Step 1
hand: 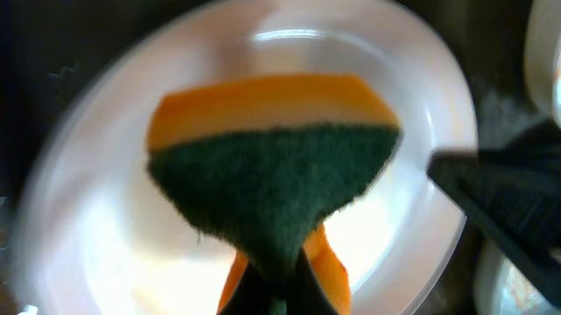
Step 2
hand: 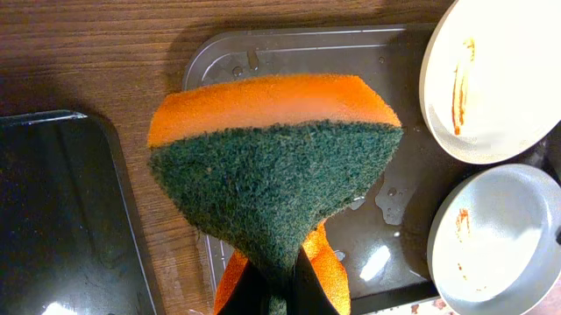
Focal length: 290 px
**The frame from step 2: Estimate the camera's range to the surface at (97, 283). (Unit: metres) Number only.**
0.260

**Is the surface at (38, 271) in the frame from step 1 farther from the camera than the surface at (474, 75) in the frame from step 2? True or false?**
False

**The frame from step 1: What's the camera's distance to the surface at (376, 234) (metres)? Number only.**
0.167

